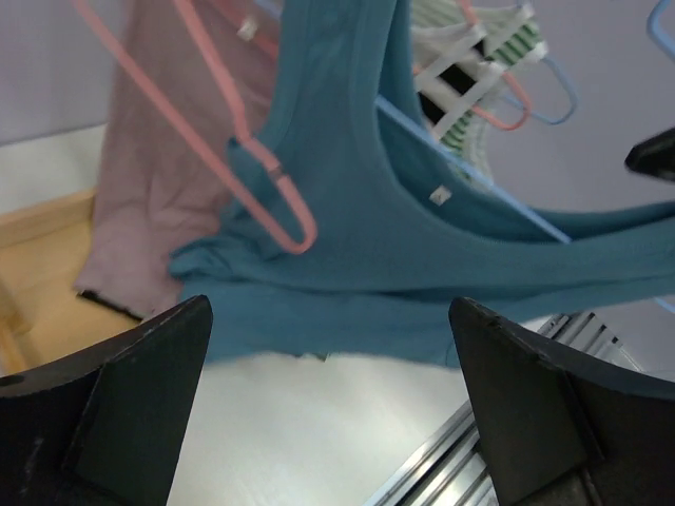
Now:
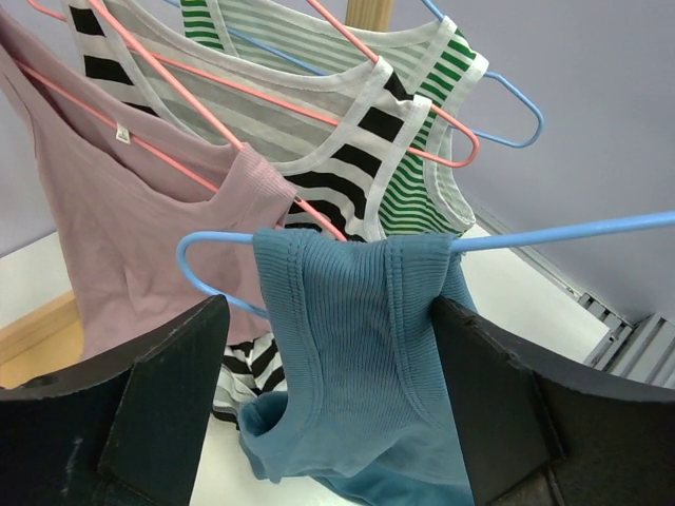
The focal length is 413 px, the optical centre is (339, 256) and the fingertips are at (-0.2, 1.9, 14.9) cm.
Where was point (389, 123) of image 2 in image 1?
[462, 81]
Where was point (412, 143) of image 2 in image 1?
[477, 101]
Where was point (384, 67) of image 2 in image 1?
[479, 31]
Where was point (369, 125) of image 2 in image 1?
[447, 79]
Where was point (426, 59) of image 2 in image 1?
[498, 36]
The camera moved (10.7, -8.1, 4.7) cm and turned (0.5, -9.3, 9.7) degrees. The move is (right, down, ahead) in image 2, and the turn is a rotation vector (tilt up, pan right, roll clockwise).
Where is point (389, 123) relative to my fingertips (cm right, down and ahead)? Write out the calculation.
In image 1: (462, 81)
Lens distortion: small
With the camera's turn undone = (462, 81) rotated by (-0.5, 9.3, -9.7) degrees = (505, 50)
Parallax in x = 505 − 389 = 116 px
Pixels from centre = 505 − 339 = 166 px
Depth = (focal length × move right − pixels from centre × move ahead) ÷ parallax = (413 × 10.7 − 166 × 4.7) ÷ 116 = (4419.1 − 780.2) ÷ 116 = 3638.9 ÷ 116 = 31.4 cm
Right of the camera = (x − centre x) × depth ÷ focal length = (389 − 339) × 31.4 ÷ 413 = 3.8 cm
Down from the camera = (y − centre y) × depth ÷ focal length = (123 − 256) × 31.4 ÷ 413 = -10.1 cm
Offset = (right, down, depth) − fingertips = (3.8, -10.1, 31.4) − (-0.2, 1.9, 14.9) = (4.0, -12.0, 16.5) cm
If I closed now, would that point be between the fingertips? no
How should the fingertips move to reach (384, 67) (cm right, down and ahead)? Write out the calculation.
In image 1: (479, 31)
Lens distortion: small
With the camera's turn undone = (479, 31) rotated by (-0.5, 9.3, -9.7) degrees = (514, -6)
Parallax in x = 514 − 384 = 130 px
Pixels from centre = 514 − 339 = 175 px
Depth = (focal length × move right − pixels from centre × move ahead) ÷ parallax = (413 × 10.7 − 175 × 4.7) ÷ 130 = (4419.1 − 822.5) ÷ 130 = 3596.6 ÷ 130 = 27.7 cm
Right of the camera = (x − centre x) × depth ÷ focal length = (384 − 339) × 27.7 ÷ 413 = 3.0 cm
Down from the camera = (y − centre y) × depth ÷ focal length = (67 − 256) × 27.7 ÷ 413 = -12.7 cm
Offset = (right, down, depth) − fingertips = (3.0, -12.7, 27.7) − (-0.2, 1.9, 14.9) = (3.2, -14.6, 12.8) cm
If I closed now, would that point be between the fingertips? no
